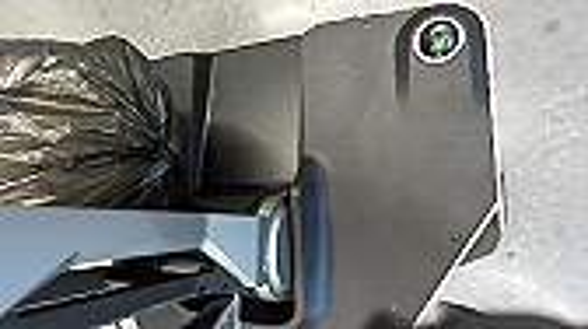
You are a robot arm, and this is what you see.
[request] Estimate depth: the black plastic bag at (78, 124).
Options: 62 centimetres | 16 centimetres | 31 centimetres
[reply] 31 centimetres
